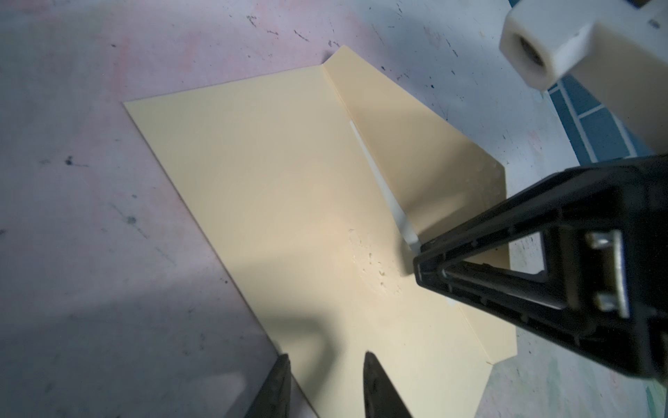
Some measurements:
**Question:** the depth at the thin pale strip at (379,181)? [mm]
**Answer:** 150 millimeters.

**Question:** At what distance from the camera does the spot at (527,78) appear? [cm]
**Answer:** 11 centimeters.

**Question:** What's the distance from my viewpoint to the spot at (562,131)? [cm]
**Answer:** 38 centimeters.

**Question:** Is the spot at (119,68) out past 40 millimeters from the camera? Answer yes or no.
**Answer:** Yes.

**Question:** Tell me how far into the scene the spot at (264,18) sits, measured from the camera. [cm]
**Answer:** 14 centimeters.

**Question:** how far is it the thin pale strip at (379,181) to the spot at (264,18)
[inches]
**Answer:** 4 inches.

